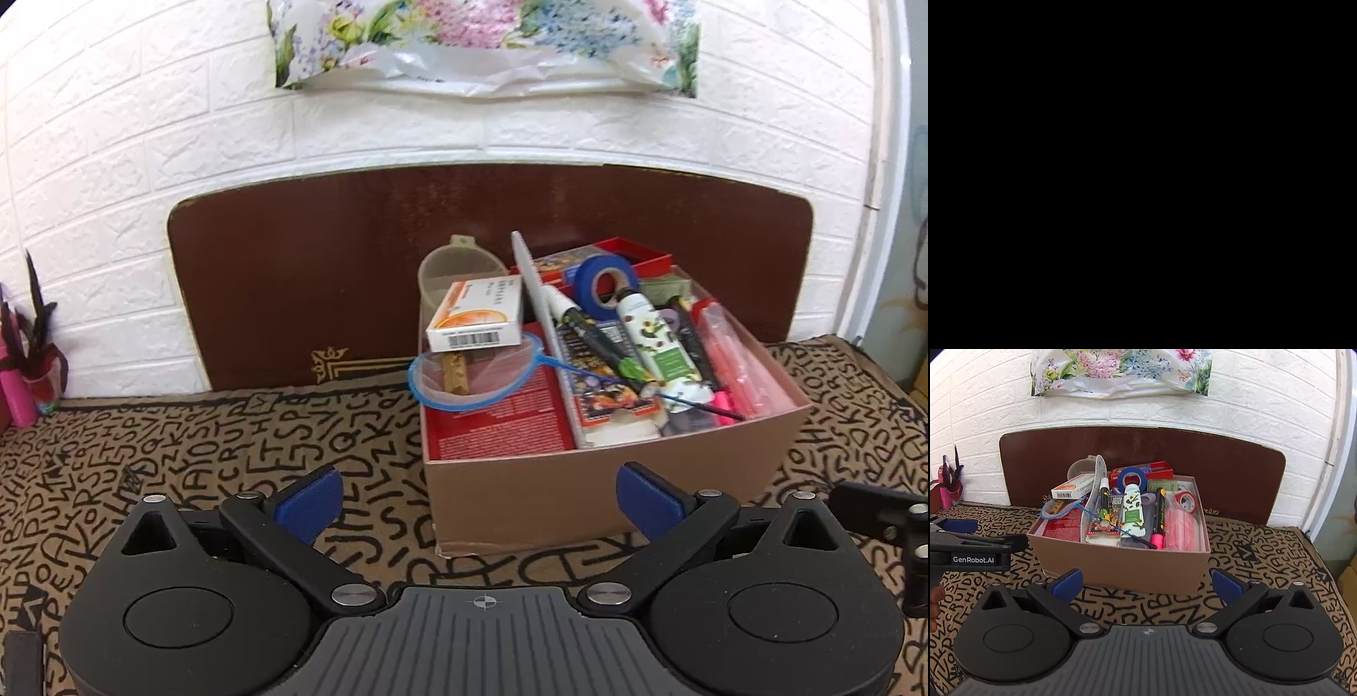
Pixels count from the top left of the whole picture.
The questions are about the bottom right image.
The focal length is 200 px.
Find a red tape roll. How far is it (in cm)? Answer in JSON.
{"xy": [1188, 501], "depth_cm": 38.5}
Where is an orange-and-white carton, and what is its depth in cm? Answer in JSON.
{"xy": [1073, 489], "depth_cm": 34.1}
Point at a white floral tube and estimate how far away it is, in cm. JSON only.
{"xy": [1134, 508], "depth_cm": 31.8}
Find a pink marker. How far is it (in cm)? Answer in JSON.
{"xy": [1160, 520], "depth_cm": 32.7}
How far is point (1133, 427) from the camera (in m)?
0.45
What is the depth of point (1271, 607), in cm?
7.5
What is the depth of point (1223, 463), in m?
0.47
